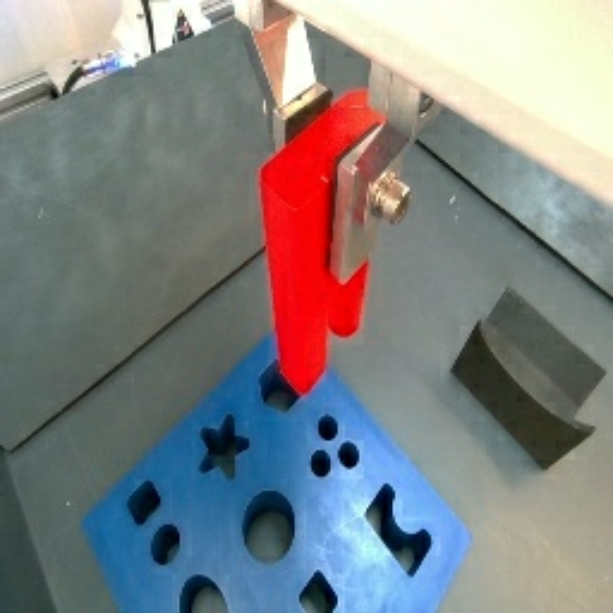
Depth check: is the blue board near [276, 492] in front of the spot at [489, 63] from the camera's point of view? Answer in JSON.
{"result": false}
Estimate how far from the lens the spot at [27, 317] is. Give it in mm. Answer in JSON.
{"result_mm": 364}
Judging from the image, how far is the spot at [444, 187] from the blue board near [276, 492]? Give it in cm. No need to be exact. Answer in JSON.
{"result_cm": 44}
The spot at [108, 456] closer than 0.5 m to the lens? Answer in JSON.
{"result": true}
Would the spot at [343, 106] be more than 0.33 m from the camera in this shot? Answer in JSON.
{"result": false}
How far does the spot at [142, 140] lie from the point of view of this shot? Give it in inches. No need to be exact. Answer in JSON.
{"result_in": 16}
